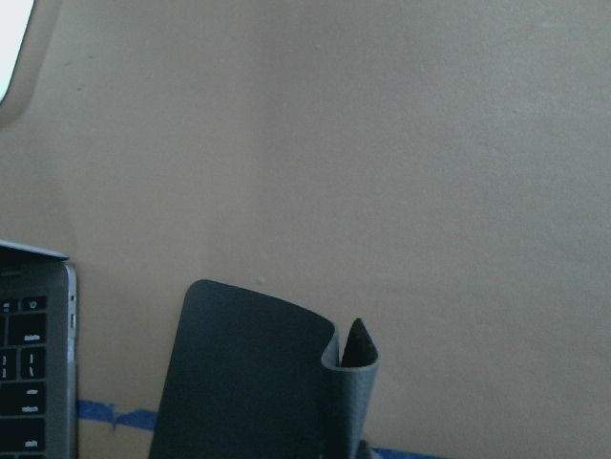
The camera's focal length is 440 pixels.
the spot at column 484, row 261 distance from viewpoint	201 millimetres
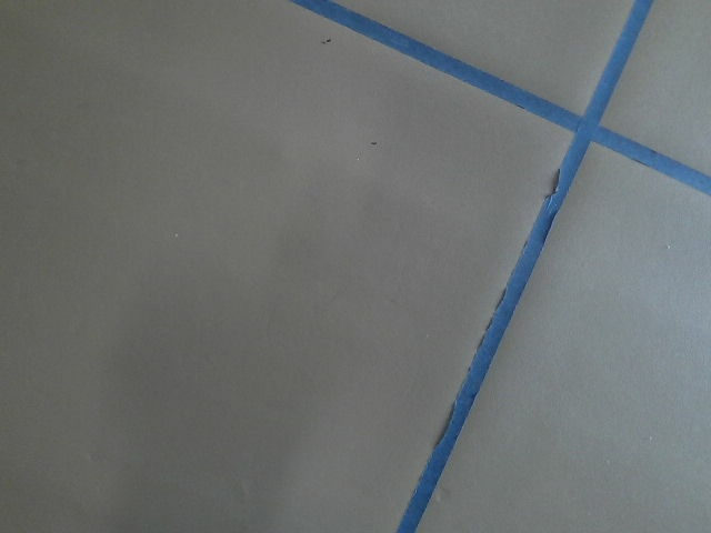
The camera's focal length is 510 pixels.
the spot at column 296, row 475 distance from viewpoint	294 millimetres
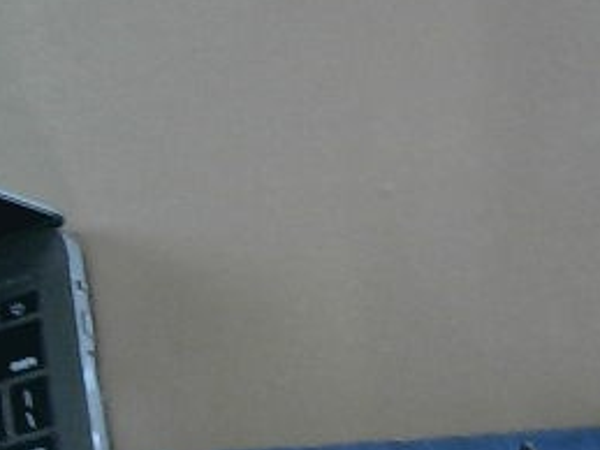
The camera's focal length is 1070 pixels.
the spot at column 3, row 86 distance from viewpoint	399 millimetres
